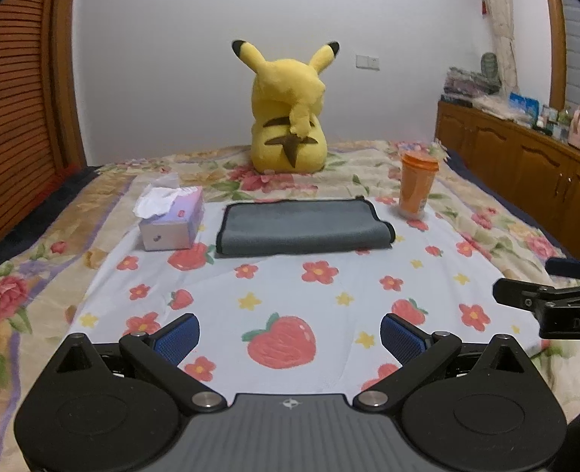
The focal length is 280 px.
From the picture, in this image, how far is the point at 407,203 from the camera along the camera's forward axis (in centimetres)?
56.9

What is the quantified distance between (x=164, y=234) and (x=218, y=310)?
187 millimetres

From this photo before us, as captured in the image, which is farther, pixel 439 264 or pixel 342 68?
pixel 342 68

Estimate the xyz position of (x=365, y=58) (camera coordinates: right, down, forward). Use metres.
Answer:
(0.496, -1.197, 1.573)

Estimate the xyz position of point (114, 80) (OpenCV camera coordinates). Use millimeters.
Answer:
(-1153, -1044, 1386)

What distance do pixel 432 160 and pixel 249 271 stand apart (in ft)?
1.405

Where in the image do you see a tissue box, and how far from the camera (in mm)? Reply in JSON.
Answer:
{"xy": [172, 223], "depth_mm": 443}

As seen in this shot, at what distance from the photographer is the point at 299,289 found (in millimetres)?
387

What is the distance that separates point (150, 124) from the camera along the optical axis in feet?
5.275

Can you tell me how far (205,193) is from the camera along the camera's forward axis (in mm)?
731

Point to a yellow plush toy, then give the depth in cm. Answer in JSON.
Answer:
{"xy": [287, 113], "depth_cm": 77.3}

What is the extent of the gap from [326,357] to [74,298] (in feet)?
1.348

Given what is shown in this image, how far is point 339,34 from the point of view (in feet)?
4.826

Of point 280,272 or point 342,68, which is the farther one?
point 342,68

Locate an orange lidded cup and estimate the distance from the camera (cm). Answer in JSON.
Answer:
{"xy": [418, 188], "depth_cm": 54.0}

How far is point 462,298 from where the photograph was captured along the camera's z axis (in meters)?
0.362

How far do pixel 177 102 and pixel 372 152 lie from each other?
1.289 m

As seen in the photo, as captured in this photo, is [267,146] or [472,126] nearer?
[267,146]

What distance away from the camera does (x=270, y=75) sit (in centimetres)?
69.6

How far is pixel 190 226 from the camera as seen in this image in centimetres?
46.2
